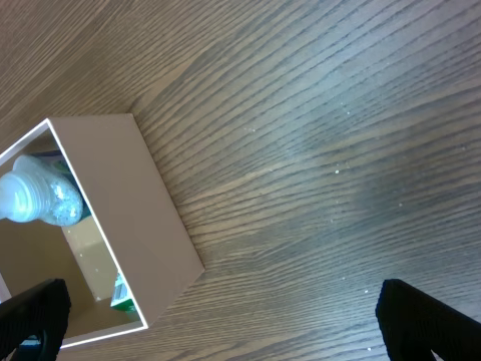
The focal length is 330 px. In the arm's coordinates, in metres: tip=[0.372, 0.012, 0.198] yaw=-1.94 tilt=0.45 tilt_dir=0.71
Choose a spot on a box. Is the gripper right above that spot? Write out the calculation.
Box: pixel (26, 255)
Going straight down, the gripper lands at: (313, 170)
Error right in the image ≈ -0.315 m
Error up in the image ≈ -0.118 m
Image right, in the arm's axes = (cos(yaw), sin(yaw)) = (cos(-1.94), sin(-1.94)) = (-0.361, -0.933)
Image up, in the arm's axes = (-sin(yaw), cos(yaw)) = (0.933, -0.361)
Move = error right × image right + error up × image up = -0.315 × (-0.361, -0.933) + (-0.118) × (0.933, -0.361) = (0.004, 0.336) m
Goal = tip + move = (0.372, 0.012) + (0.004, 0.336) = (0.376, 0.348) m
Length of the move = √(0.004² + 0.336²) = 0.336 m
Lined up (within 0.02 m)? 0.336 ≥ 0.02, so no
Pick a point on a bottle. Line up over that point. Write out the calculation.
Bottle: pixel (33, 195)
Going straight down, the gripper lands at: (313, 170)
Error right in the image ≈ -0.197 m
Error up in the image ≈ -0.014 m
Image right, in the arm's axes = (cos(yaw), sin(yaw)) = (cos(-1.94), sin(-1.94)) = (-0.361, -0.933)
Image up, in the arm's axes = (-sin(yaw), cos(yaw)) = (0.933, -0.361)
Move = error right × image right + error up × image up = -0.197 × (-0.361, -0.933) + (-0.014) × (0.933, -0.361) = (0.058, 0.189) m
Goal = tip + move = (0.372, 0.012) + (0.058, 0.189) = (0.430, 0.201) m
Length of the move = √(0.058² + 0.189²) = 0.198 m
Lined up to begin with (within 0.02 m)? 0.198 ≥ 0.02, so no
